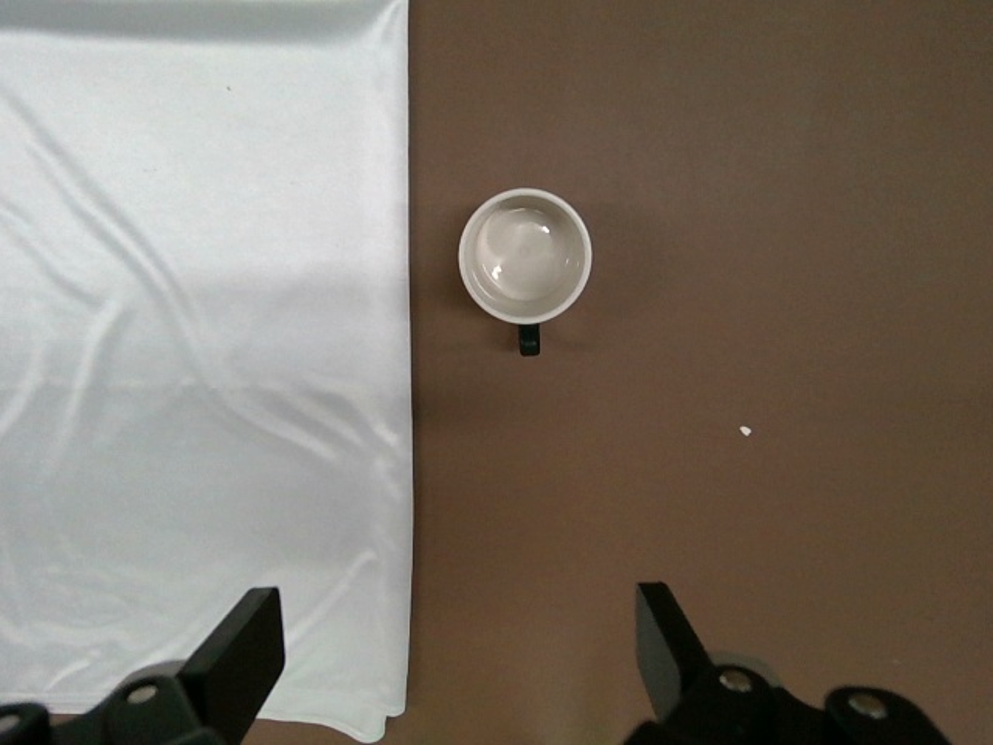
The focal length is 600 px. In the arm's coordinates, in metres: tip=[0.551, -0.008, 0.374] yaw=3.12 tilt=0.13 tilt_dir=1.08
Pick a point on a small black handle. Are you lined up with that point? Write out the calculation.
Small black handle: at (529, 334)
Where the gripper would land: (509, 342)
Error right in the picture ≈ 0.018 m
Error up in the picture ≈ 0.016 m
Picture right, in the arm's axes = (cos(yaw), sin(yaw)) = (cos(3.12), sin(3.12)) = (-1.000, 0.022)
Picture up, in the arm's axes = (-sin(yaw), cos(yaw)) = (-0.022, -1.000)
Move = error right · picture right + error up · picture up = 0.018 · (-1.000, 0.022) + 0.016 · (-0.022, -1.000) = (-0.018, -0.016) m
Target = tip + move = (0.551, -0.008) + (-0.018, -0.016) = (0.533, -0.024) m
Length of the move = √((-0.018)² + (-0.016)²) = 0.024 m
Lined up (within 0.02 m)? 0.024 ≥ 0.02, so no
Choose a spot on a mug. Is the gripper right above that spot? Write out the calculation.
Mug: at (525, 249)
Where the gripper would land: (509, 342)
Error right in the picture ≈ 0.014 m
Error up in the picture ≈ 0.080 m
Picture right, in the arm's axes = (cos(yaw), sin(yaw)) = (cos(3.12), sin(3.12)) = (-1.000, 0.022)
Picture up, in the arm's axes = (-sin(yaw), cos(yaw)) = (-0.022, -1.000)
Move = error right · picture right + error up · picture up = 0.014 · (-1.000, 0.022) + 0.080 · (-0.022, -1.000) = (-0.016, -0.080) m
Target = tip + move = (0.551, -0.008) + (-0.016, -0.080) = (0.535, -0.088) m
Length of the move = √((-0.016)² + (-0.080)²) = 0.082 m
Lined up (within 0.02 m)? 0.082 ≥ 0.02, so no
